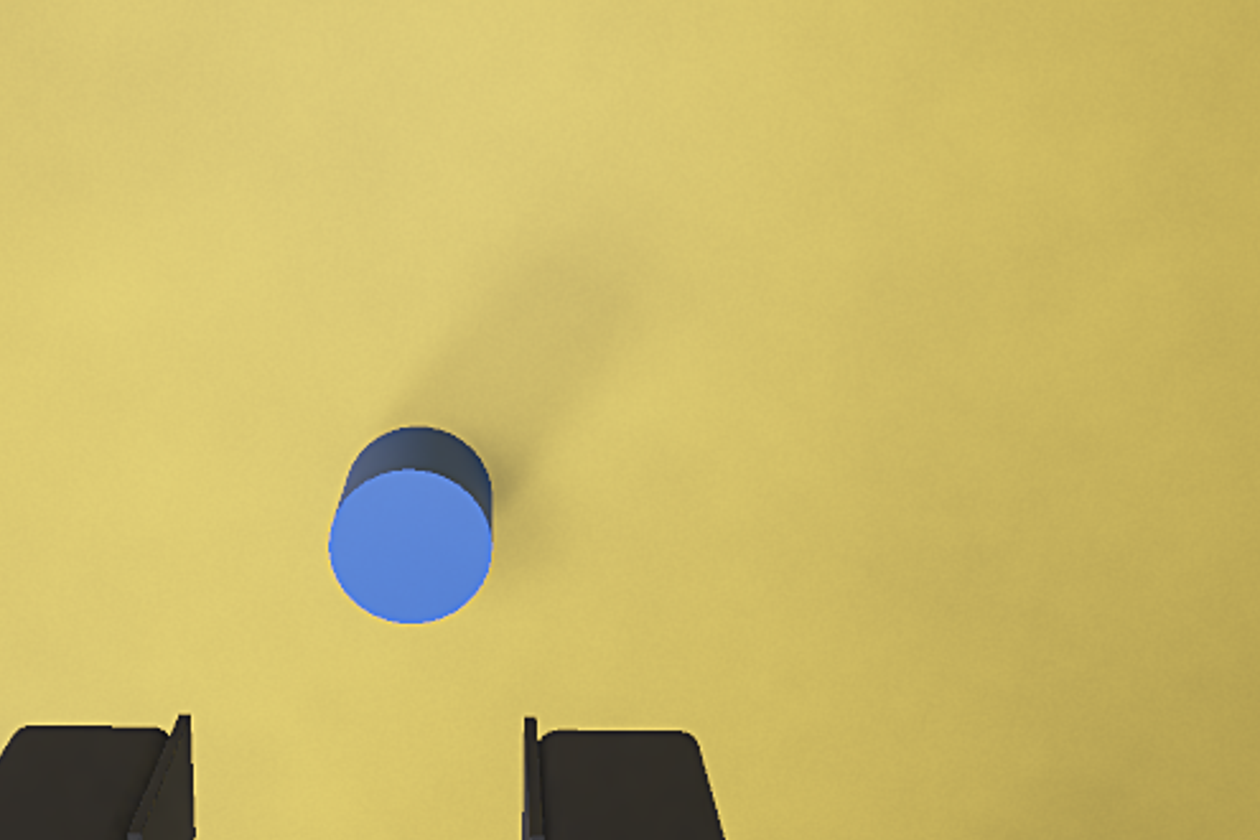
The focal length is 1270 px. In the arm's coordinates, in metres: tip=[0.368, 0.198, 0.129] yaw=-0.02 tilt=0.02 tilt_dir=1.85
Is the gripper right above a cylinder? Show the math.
Cylinder: at (413, 525)
Going straight down, the gripper lands at: (428, 389)
Error right in the image ≈ -0.002 m
Error up in the image ≈ -0.015 m
Image right, in the arm's axes = (cos(yaw), sin(yaw)) = (cos(-0.02), sin(-0.02)) = (1.000, -0.020)
Image up, in the arm's axes = (-sin(yaw), cos(yaw)) = (0.020, 1.000)
Move = error right × image right + error up × image up = -0.002 × (1.000, -0.020) + (-0.015) × (0.020, 1.000) = (-0.002, -0.015) m
Goal = tip + move = (0.368, 0.198) + (-0.002, -0.015) = (0.366, 0.183) m
Distance to move = √((-0.002)² + (-0.015)²) = 0.015 m
Lined up (within 0.02 m)? 0.015 < 0.02, so yes
